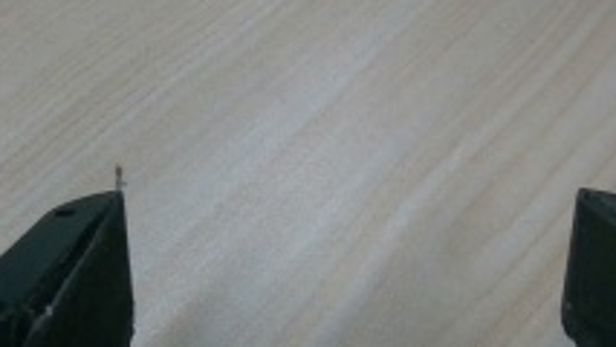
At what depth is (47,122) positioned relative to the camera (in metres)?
0.142

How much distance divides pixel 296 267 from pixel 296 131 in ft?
0.107

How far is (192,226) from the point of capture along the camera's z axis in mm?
132

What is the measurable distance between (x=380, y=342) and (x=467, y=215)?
3.4 cm

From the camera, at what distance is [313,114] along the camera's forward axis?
0.482 feet

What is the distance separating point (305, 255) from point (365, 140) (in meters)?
0.032

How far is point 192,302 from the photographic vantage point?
12.5cm

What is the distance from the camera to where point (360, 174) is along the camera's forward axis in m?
0.140

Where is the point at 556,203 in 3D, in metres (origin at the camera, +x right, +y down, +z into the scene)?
(0.055, 0.007, 0.139)

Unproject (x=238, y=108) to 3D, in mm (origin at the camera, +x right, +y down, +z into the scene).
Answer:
(-16, -15, 147)

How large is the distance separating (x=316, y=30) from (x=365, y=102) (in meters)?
0.024

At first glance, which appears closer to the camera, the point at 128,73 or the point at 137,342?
the point at 137,342

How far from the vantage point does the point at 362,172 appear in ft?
0.460

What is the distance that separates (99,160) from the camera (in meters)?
0.139

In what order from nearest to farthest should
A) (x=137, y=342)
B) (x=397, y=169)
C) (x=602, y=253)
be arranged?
(x=602, y=253)
(x=137, y=342)
(x=397, y=169)

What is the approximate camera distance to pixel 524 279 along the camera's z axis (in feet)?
0.429

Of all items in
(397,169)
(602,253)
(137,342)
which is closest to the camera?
(602,253)

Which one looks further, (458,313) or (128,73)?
(128,73)

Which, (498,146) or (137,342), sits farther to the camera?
(498,146)

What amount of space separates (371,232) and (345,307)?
0.017 metres

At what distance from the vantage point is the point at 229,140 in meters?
0.143

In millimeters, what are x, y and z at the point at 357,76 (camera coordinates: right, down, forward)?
(12, -23, 153)

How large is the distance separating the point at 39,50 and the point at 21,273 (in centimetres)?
9.8
